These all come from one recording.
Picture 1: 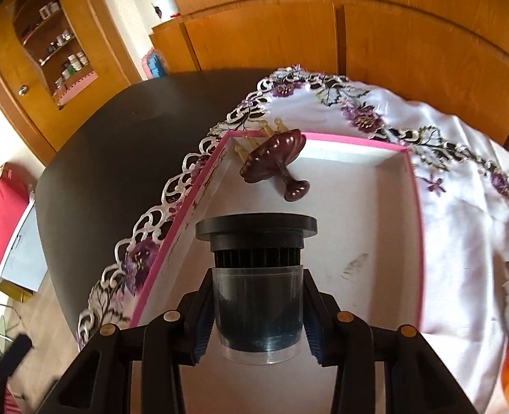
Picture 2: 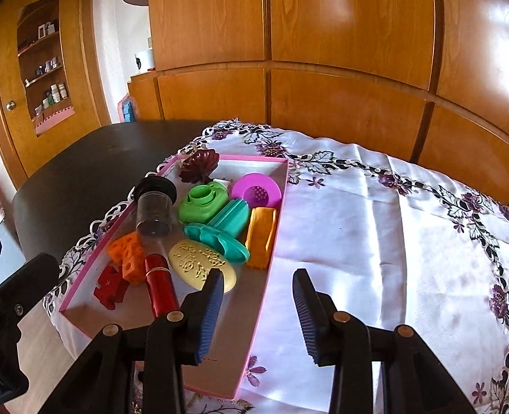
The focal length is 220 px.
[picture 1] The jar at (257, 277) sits 0.086 m from the camera.
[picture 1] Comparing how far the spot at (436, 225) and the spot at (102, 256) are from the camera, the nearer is the spot at (436, 225).
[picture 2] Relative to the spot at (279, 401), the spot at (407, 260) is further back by 0.094 m.
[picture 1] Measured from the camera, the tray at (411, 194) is 0.148 m away.
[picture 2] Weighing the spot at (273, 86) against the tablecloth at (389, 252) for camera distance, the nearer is the tablecloth at (389, 252).
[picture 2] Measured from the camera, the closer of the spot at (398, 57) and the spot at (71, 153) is the spot at (398, 57).
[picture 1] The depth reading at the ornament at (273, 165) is 0.181 m.
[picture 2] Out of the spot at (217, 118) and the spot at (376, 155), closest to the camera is the spot at (376, 155).
